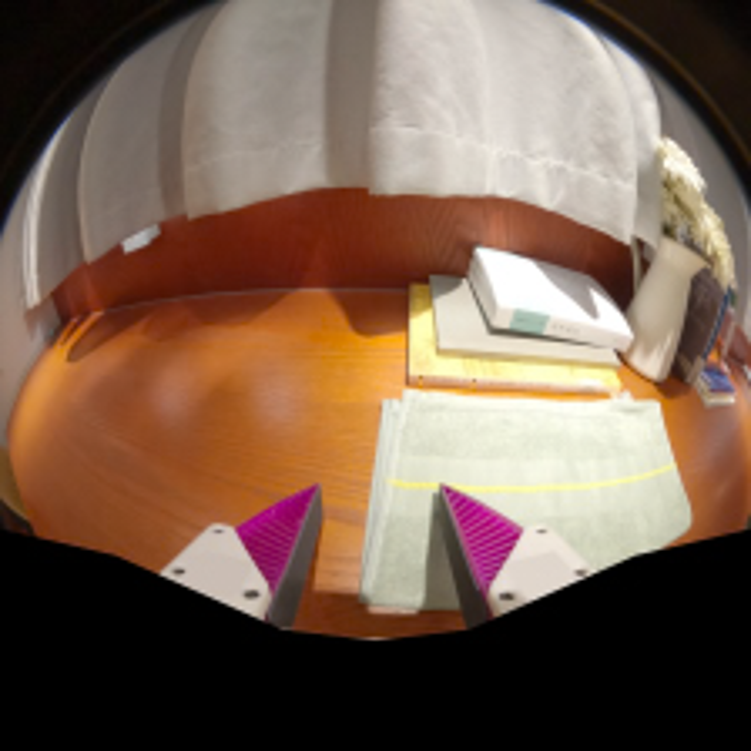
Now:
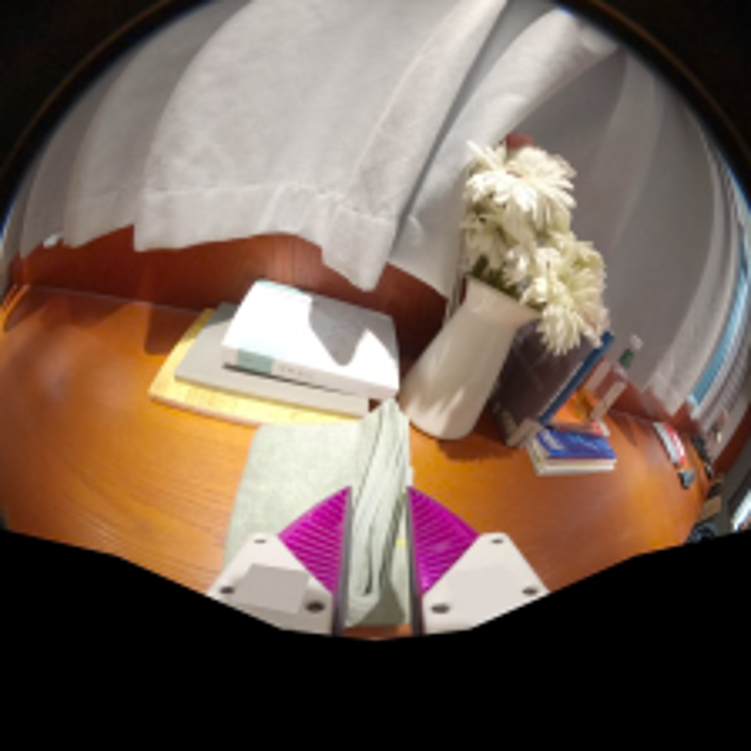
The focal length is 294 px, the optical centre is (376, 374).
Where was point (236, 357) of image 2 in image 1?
[511, 318]
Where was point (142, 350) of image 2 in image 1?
[353, 334]
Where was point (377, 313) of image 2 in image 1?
[578, 273]
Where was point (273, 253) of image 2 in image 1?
[486, 218]
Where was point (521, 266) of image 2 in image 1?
[702, 228]
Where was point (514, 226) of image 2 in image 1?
[691, 199]
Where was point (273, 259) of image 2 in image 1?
[487, 225]
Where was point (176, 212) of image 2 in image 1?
[436, 154]
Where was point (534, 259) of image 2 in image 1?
[705, 223]
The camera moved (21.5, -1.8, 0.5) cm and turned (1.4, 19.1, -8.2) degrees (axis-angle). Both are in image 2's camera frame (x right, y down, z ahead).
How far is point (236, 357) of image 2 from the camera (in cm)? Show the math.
Same point in image 1: (511, 318)
Lens distortion: too large to triangulate
Depth ≈ 31.9 cm
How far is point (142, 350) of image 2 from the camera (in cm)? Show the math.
Same point in image 1: (353, 334)
Lens distortion: too large to triangulate
Depth ≈ 33.6 cm
